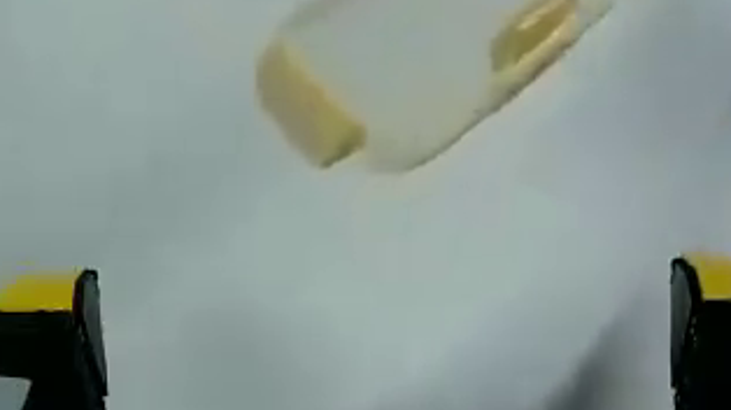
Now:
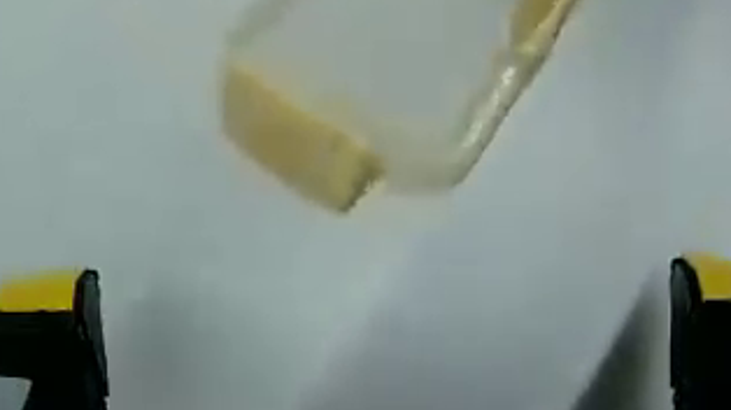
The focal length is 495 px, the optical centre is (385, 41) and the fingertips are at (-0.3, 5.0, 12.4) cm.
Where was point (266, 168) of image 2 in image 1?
[279, 127]
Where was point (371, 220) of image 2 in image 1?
[344, 180]
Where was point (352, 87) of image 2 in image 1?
[363, 80]
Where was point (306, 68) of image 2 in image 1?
[332, 60]
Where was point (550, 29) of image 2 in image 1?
[530, 68]
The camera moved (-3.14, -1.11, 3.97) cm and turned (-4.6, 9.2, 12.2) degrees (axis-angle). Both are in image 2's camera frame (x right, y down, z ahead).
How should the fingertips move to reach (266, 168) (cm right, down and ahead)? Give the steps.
Same point in image 1: (279, 127)
Lens distortion: small
Corrected for the turn = (279, 127) rotated by (4.6, -9.2, -12.2) degrees = (212, 119)
Shift in x = 212 - 266 = -54 px
Pixels from centre = 212 - 385 = -173 px
Depth = (focal length * move right - pixels from centre * move ahead) / shift = (495 * (-3.14) - (-173) * 3.97) / (-54) = (-1554.3 - (-686.81)) / (-54) = -867.49 / (-54) = 16.1 cm
Right of the camera ≈ -4.0 cm
Down from the camera ≈ 4.3 cm
Offset = (right, down, depth) - fingertips = (-4.0, 4.3, 16.1) - (-0.3, 5.0, 12.4) = (-3.7, -0.7, 3.7) cm
Between the fingers? no
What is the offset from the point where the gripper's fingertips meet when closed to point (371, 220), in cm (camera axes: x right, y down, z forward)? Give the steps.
Same point in image 1: (344, 180)
Lens distortion: small
Corrected for the turn = (344, 180) rotated by (4.6, -9.2, -12.2) degrees = (291, 155)
Shift in x = 291 - 371 = -80 px
Pixels from centre = 291 - 385 = -94 px
Depth = (focal length * move right - pixels from centre * move ahead) / shift = (495 * (-3.14) - (-94) * 3.97) / (-80) = (-1554.3 - (-373.18)) / (-80) = -1181.12 / (-80) = 14.8 cm
Right of the camera ≈ -0.5 cm
Down from the camera ≈ 5.6 cm
Offset = (right, down, depth) - fingertips = (-0.5, 5.6, 14.8) - (-0.3, 5.0, 12.4) = (-0.2, 0.6, 2.4) cm
Between the fingers? no
